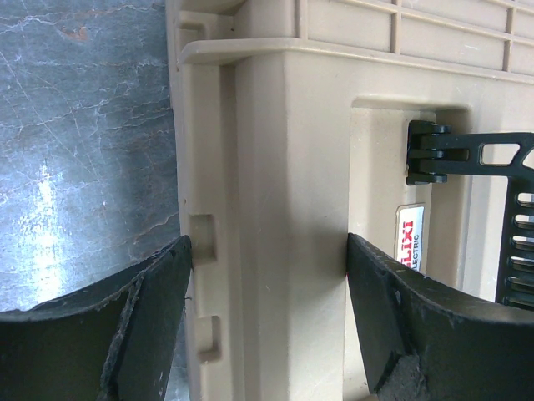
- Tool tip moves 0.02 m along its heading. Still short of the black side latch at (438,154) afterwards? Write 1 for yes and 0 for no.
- 1
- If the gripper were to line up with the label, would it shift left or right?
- Right.
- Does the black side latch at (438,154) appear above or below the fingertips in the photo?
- Above.
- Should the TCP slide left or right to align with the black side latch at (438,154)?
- Right.
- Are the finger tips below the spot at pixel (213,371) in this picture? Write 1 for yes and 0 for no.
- 0.
